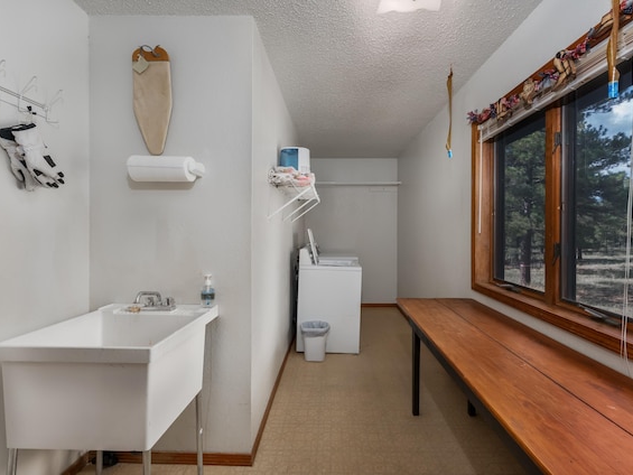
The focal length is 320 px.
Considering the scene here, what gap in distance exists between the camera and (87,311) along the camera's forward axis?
182 cm

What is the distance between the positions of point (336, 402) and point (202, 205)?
1701 mm

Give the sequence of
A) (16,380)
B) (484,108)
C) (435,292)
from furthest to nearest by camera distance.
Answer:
(435,292)
(484,108)
(16,380)

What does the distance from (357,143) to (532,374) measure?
368 cm

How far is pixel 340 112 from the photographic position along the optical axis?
126 inches

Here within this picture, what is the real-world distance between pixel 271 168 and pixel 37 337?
1.64 m

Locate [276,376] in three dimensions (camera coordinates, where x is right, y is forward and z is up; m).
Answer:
(-0.33, 2.63, -1.15)

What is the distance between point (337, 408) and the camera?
2263mm

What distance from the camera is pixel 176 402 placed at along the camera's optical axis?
137 centimetres

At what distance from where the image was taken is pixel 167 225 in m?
1.80

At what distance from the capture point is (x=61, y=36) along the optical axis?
64.0 inches

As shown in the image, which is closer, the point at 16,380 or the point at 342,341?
the point at 16,380

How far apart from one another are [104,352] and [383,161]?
473 centimetres

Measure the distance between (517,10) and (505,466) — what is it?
2.46 metres

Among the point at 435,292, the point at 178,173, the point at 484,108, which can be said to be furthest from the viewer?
the point at 435,292

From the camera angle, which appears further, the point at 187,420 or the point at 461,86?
the point at 461,86

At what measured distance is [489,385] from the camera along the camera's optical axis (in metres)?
1.09

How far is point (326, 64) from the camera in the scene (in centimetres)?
226

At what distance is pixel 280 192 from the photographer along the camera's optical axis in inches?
111

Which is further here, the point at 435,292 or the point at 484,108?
the point at 435,292

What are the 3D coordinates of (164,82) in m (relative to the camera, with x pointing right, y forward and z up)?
(-0.82, 1.74, 0.84)

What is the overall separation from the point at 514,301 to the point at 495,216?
72cm

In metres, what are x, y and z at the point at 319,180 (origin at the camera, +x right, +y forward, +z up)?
(0.06, 5.19, 0.93)
